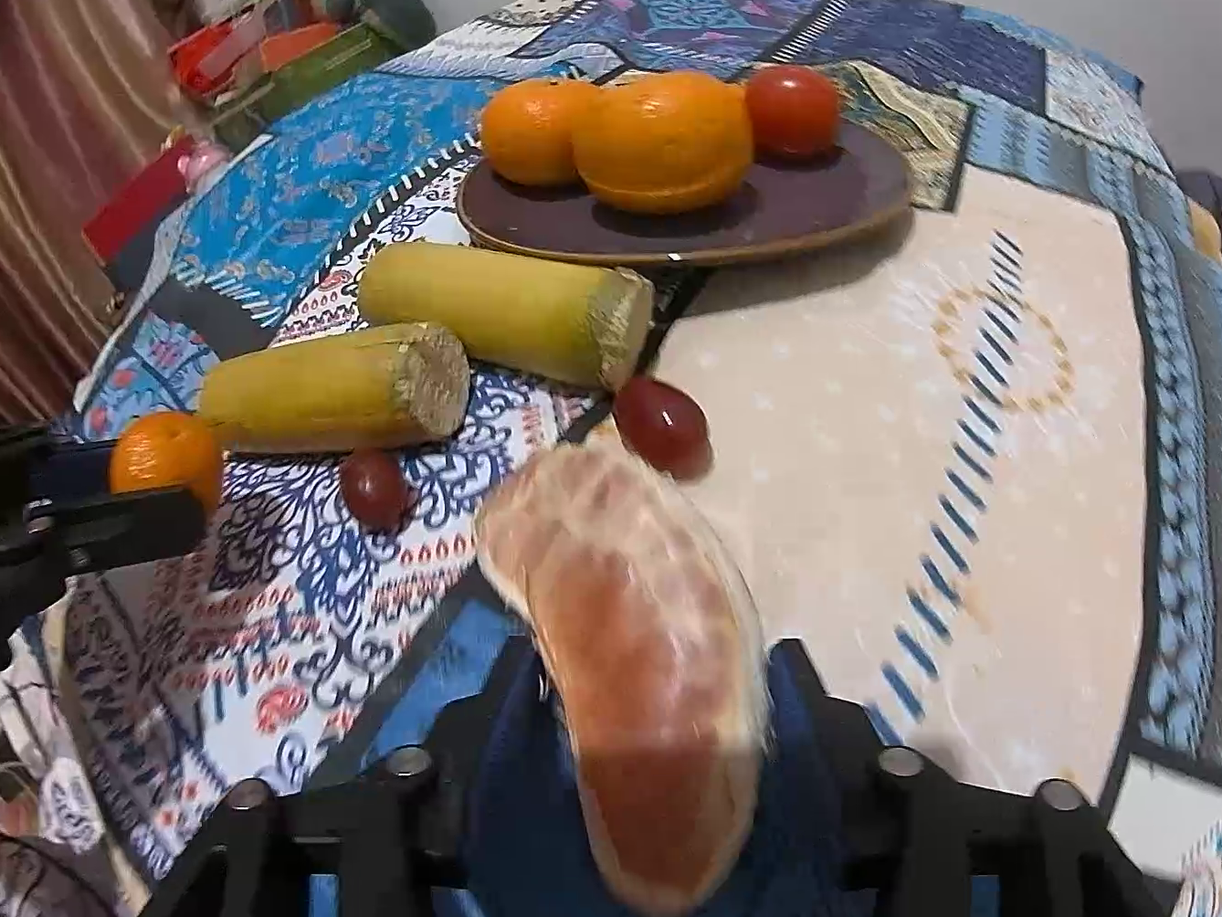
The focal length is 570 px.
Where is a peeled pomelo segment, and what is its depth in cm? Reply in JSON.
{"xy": [639, 671], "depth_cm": 9.8}
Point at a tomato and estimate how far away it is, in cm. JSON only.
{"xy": [792, 110], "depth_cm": 19.2}
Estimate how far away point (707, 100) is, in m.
0.155
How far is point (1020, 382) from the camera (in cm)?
15.0
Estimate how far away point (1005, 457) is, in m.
0.140
